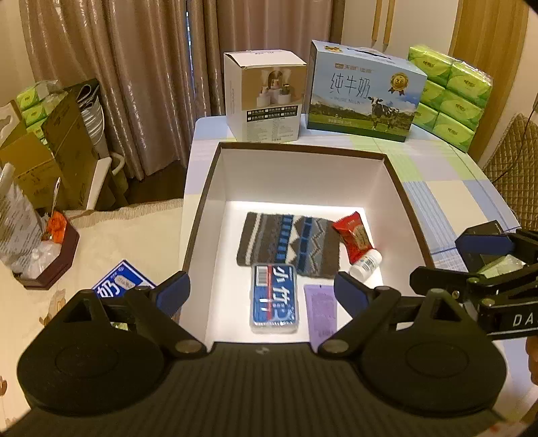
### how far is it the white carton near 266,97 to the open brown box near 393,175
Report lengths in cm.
26.7 centimetres.

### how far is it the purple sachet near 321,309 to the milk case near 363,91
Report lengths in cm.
46.3 centimetres.

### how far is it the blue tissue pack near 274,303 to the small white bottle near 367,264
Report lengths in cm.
13.6 centimetres.

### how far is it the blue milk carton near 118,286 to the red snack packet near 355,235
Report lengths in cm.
49.3 centimetres.

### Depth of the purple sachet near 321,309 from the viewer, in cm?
28.4 centimetres.

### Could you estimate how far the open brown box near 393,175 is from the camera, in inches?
12.1 inches.

